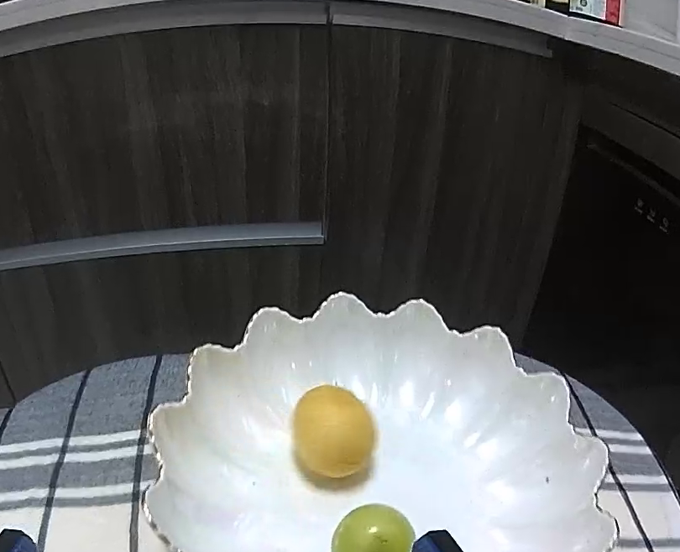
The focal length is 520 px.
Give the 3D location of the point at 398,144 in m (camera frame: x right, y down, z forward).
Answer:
(0.093, -0.199, 0.763)

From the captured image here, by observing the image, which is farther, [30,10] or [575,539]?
[30,10]

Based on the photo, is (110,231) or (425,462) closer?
(425,462)

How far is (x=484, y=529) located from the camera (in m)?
0.299

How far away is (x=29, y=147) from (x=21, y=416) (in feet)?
1.493

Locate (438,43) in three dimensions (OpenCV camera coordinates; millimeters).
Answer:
(156, -342, 694)

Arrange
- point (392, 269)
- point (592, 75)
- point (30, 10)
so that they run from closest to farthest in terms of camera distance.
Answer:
point (30, 10) → point (592, 75) → point (392, 269)

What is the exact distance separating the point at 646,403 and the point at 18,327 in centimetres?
100.1

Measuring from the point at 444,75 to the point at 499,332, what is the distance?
483 mm

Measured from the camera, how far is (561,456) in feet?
1.033

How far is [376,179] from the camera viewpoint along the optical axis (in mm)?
784

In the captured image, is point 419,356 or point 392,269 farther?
point 392,269

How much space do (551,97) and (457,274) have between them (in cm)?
35.7

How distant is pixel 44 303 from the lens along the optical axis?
753mm

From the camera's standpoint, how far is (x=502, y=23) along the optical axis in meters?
0.690

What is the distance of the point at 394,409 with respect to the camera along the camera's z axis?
381mm

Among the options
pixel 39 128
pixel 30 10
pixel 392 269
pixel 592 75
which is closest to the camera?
pixel 30 10

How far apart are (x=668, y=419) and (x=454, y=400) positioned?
42.1 cm

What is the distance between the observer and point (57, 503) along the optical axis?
282 mm

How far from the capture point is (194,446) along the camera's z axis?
0.295 metres

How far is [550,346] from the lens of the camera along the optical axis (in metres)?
0.875

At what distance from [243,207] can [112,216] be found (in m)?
0.197

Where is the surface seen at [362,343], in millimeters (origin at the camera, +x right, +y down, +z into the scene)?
(17, 51, 394)
